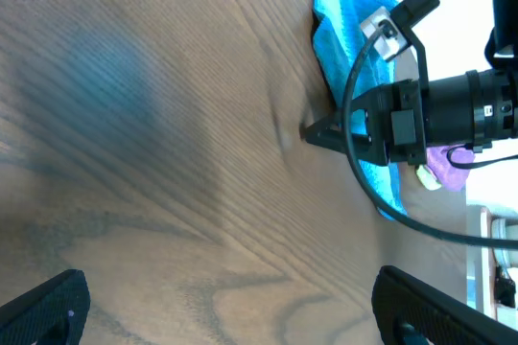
How far would my fingertips travel in a straight line to get to the cloth at column 337, row 48?
[1] 18.2 centimeters [2] 32.0 centimeters [3] 56.2 centimeters [4] 98.7 centimeters
[2] 32.0 centimeters
